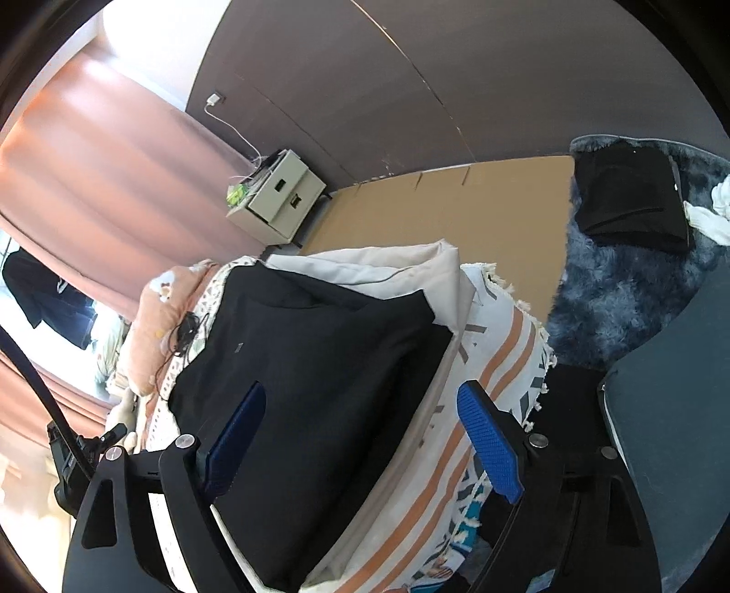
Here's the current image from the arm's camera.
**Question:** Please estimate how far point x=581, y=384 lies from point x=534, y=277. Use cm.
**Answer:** 36.2 cm.

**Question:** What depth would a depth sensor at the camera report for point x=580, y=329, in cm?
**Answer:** 52.1 cm.

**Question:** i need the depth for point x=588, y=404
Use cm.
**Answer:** 38.4 cm.

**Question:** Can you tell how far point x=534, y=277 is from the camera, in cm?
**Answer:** 68.7 cm.

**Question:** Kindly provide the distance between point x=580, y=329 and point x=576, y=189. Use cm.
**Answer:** 52.6 cm.

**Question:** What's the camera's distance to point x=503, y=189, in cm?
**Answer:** 90.4 cm.

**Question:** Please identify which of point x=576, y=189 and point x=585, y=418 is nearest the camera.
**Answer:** Point x=585, y=418.

